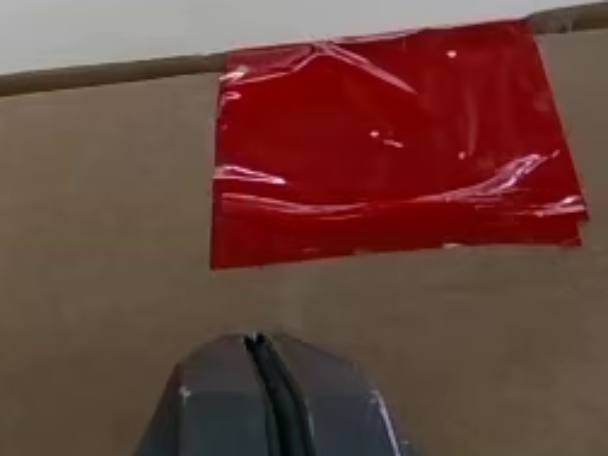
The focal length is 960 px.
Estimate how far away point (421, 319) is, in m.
0.105
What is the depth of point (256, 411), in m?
0.075
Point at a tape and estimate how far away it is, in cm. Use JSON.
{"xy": [389, 172], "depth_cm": 11.9}
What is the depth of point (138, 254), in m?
0.118
